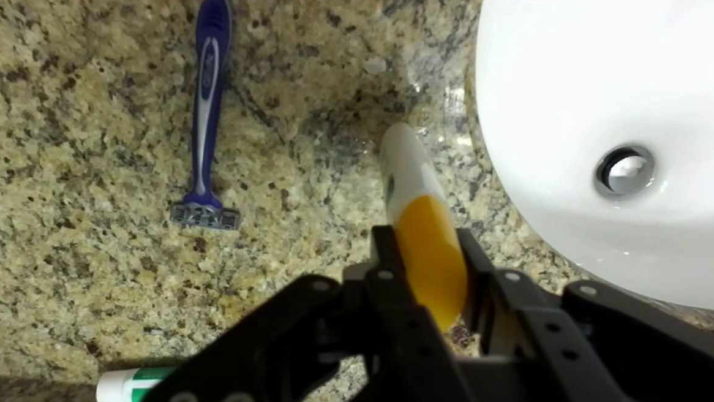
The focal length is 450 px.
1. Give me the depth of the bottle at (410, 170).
19.0 centimetres
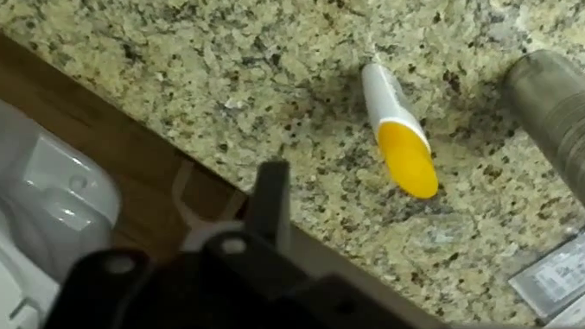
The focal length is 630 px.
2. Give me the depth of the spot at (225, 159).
44.7 centimetres
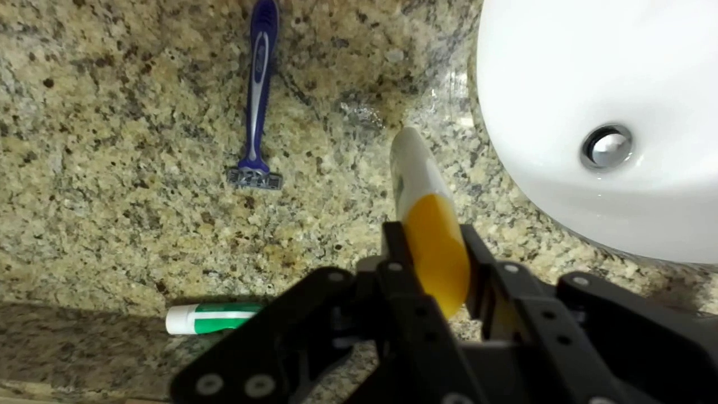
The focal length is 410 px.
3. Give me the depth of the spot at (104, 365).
31.6 centimetres
